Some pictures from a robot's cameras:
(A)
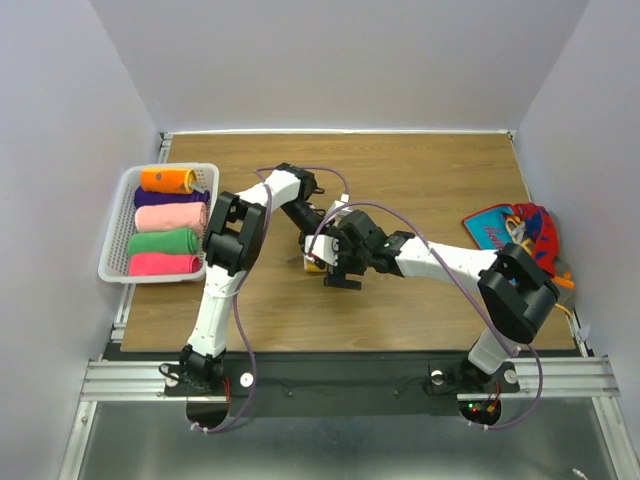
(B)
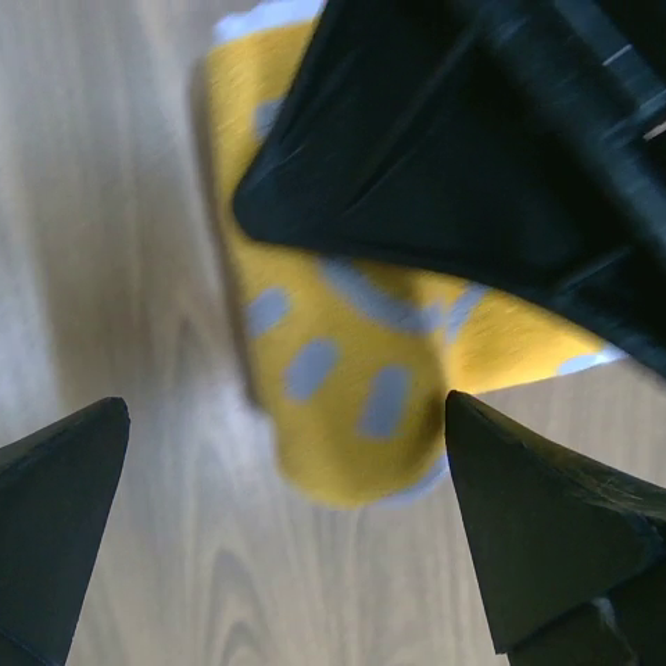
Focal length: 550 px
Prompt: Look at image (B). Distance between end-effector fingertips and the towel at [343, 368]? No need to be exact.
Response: 2 cm

